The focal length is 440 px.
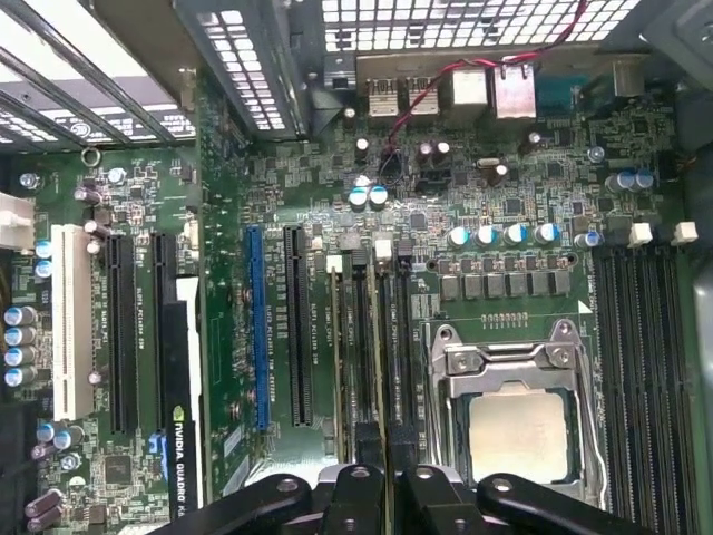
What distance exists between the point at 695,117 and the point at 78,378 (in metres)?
0.30

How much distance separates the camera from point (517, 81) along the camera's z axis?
7.19 inches

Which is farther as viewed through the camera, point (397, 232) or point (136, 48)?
point (397, 232)

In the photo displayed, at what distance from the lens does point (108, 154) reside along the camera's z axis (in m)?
0.21

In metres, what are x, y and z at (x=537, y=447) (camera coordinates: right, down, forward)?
(0.082, 0.077, 0.195)

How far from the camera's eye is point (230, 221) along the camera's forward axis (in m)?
0.16

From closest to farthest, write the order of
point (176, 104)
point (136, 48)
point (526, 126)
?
1. point (136, 48)
2. point (176, 104)
3. point (526, 126)

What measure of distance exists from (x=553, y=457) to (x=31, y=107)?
0.26 meters

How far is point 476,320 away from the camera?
0.673 ft

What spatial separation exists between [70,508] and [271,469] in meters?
0.09

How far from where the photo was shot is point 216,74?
0.14m

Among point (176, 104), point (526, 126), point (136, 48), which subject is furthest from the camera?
point (526, 126)

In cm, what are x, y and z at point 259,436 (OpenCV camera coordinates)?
(-4.2, 7.1, 19.3)

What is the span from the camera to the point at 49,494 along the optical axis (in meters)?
0.20

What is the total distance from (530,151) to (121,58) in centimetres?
17.2

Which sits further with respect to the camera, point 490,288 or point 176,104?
point 490,288

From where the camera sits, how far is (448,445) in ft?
0.65

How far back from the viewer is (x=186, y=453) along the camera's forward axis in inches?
5.27

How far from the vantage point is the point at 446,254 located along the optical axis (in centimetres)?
20.7

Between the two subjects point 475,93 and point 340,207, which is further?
point 340,207

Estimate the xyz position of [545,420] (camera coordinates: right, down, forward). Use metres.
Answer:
(0.085, 0.066, 0.196)

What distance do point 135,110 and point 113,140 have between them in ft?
0.12

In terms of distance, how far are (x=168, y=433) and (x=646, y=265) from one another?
0.696 ft
